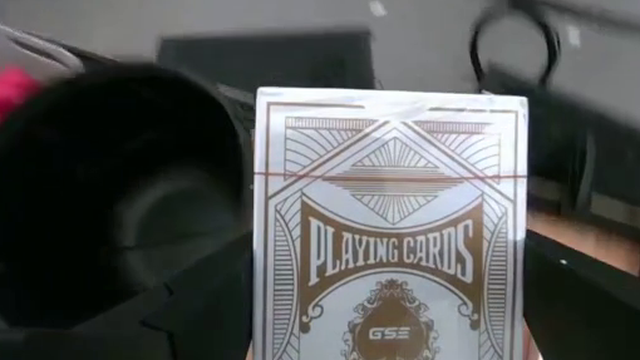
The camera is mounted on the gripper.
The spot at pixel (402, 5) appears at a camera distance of 134.2cm.
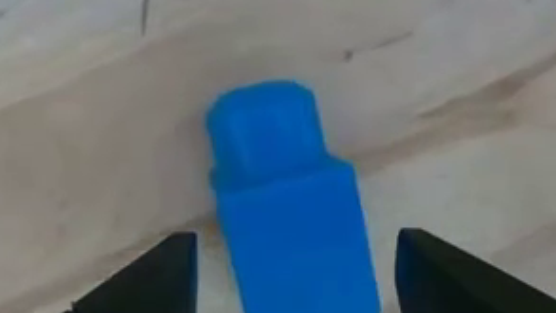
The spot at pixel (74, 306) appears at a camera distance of 7.5cm.
